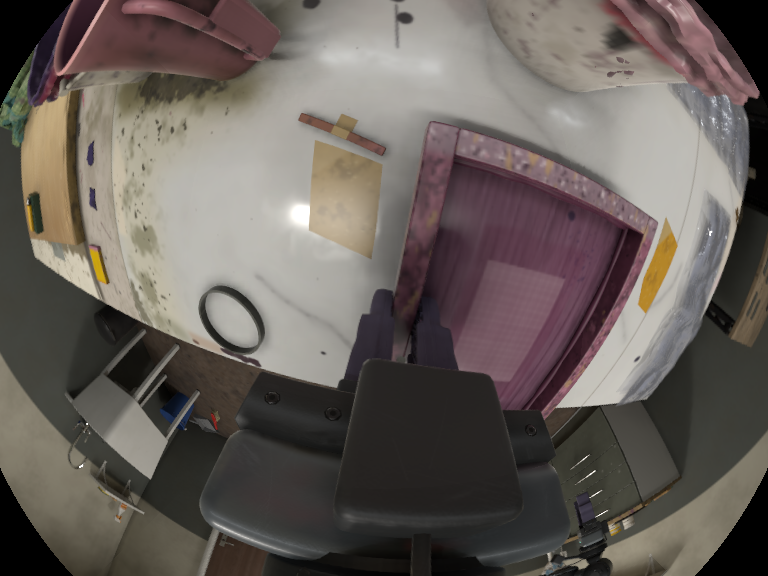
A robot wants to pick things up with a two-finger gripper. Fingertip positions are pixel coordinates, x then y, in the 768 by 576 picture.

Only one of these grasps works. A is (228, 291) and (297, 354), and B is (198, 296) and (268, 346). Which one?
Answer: B

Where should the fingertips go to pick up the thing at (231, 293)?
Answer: [[201, 287], [263, 351]]

